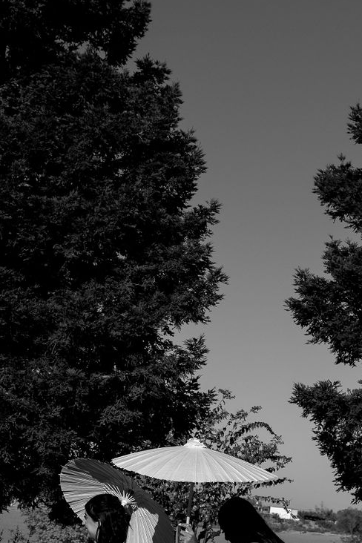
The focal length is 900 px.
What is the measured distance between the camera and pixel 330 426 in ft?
73.0

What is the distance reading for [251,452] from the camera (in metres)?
23.0

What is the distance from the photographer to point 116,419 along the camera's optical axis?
20.7 metres

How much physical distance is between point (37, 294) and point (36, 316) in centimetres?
117

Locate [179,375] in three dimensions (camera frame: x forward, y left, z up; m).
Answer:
(21.80, 0.05, -2.53)

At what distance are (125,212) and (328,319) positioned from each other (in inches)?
224

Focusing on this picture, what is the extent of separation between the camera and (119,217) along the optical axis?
21.9 meters

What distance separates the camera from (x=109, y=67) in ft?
77.4

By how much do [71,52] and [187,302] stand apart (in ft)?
23.2

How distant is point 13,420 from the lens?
20161 mm

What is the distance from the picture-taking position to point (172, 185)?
75.3ft

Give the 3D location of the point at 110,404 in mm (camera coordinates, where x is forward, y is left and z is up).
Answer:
(21545, 1706, -3199)

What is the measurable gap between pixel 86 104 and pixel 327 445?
34.0 feet

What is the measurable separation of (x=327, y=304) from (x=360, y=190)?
307cm

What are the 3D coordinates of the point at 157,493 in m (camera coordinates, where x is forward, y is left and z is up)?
(21.57, 0.58, -5.41)

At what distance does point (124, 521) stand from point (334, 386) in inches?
637

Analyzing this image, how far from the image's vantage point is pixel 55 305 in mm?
21180

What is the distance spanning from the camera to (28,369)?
20765 mm
